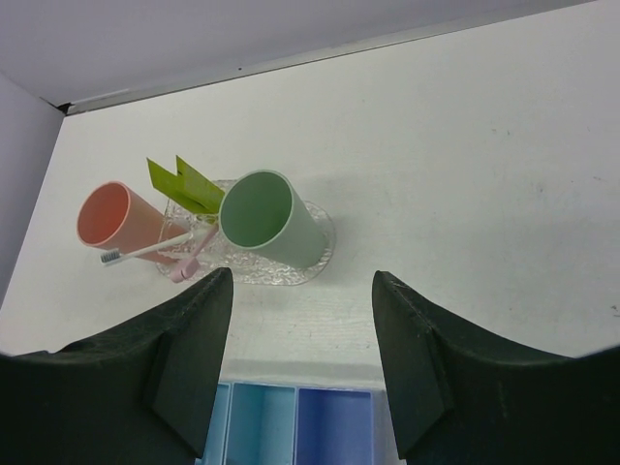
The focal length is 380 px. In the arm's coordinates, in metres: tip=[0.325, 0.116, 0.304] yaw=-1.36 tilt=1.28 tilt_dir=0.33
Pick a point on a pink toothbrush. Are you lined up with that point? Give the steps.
Pink toothbrush: at (186, 268)
Where the gripper would land if lowered straight down: (411, 348)
Error right in the picture ≈ -0.201 m
Error up in the picture ≈ 0.074 m
Picture right, in the arm's axes = (cos(yaw), sin(yaw)) = (cos(-1.36), sin(-1.36)) = (0.209, -0.978)
Picture up, in the arm's axes = (-sin(yaw), cos(yaw)) = (0.978, 0.209)
Move = error right × picture right + error up × picture up = -0.201 × (0.209, -0.978) + 0.074 × (0.978, 0.209) = (0.030, 0.212) m
New position = tip + move = (0.325, 0.116) + (0.030, 0.212) = (0.355, 0.328) m
Distance to move = √(0.030² + 0.212²) = 0.214 m
Lined up (within 0.02 m)? 0.214 ≥ 0.02, so no
